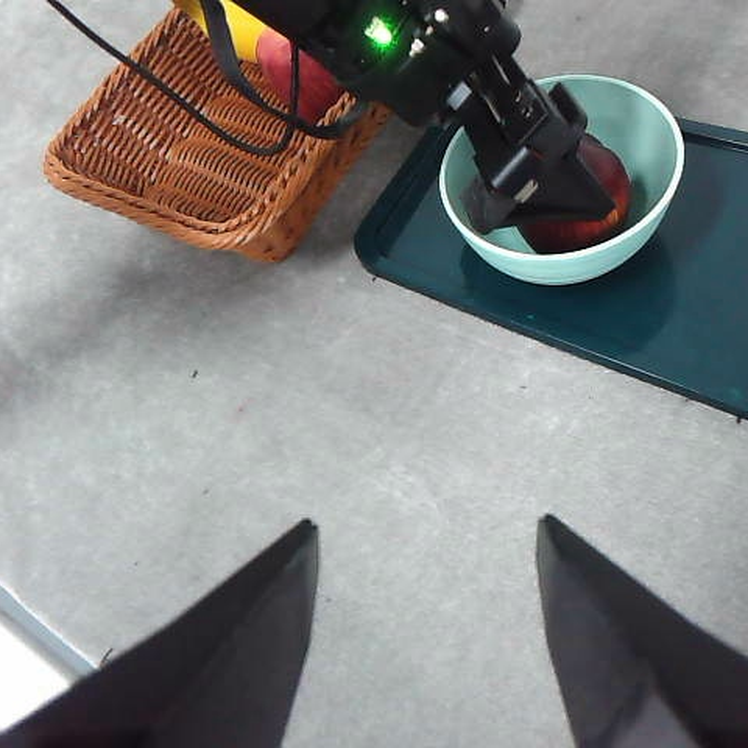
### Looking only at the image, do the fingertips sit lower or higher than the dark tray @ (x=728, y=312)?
Lower.

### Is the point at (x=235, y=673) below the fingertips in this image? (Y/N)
Y.

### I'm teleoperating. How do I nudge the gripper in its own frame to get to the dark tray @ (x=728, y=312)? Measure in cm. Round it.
15 right, 3 down, 24 forward

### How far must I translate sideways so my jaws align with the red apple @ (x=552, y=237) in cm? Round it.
7 right

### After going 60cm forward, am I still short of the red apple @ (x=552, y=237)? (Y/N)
N.

